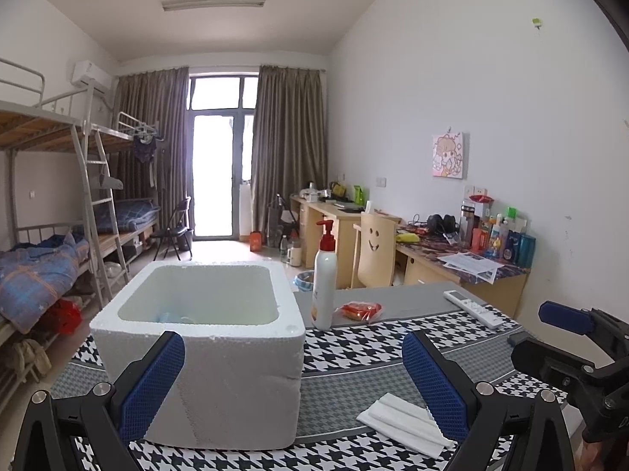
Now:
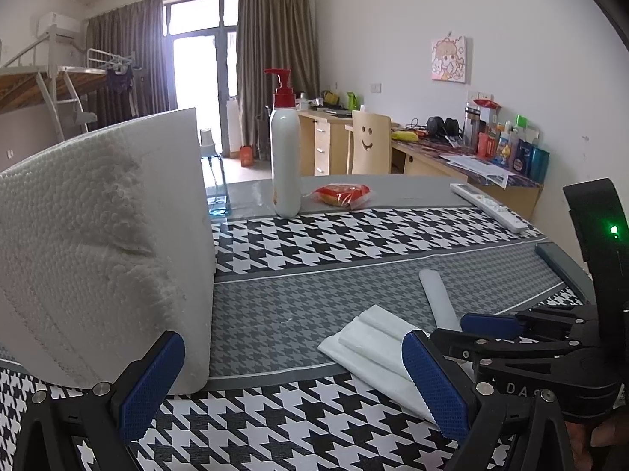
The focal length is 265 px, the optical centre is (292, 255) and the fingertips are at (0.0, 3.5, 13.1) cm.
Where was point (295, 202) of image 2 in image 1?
[329, 319]
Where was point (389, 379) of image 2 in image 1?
[399, 433]
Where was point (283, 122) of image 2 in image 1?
[327, 263]
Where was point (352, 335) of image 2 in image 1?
[376, 410]
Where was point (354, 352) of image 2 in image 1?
[377, 420]
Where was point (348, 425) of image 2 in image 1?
[377, 457]
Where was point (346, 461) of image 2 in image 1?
out of view
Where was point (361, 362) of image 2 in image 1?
[382, 425]
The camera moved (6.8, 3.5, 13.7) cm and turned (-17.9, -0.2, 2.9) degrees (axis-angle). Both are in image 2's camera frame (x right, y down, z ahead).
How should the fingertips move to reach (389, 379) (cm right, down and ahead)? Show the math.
Same point in image 1: (399, 433)
Lens distortion: too large to triangulate
Depth ~ 15.5 cm
Right of the camera ~ 6.5 cm
Down from the camera ~ 8.3 cm
Offset = (right, down, depth) - fingertips = (6.5, 8.3, 15.5) - (0.0, 3.5, 13.1) = (6.5, 4.8, 2.4) cm
Between the fingers? no
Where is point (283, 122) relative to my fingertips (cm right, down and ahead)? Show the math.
Same point in image 1: (327, 263)
Lens distortion: too large to triangulate
Depth ~ 29.2 cm
Right of the camera ~ -1.1 cm
Down from the camera ~ -16.2 cm
Offset = (right, down, depth) - fingertips = (-1.1, -16.2, 29.2) - (0.0, 3.5, 13.1) = (-1.1, -19.7, 16.1) cm
Between the fingers? no
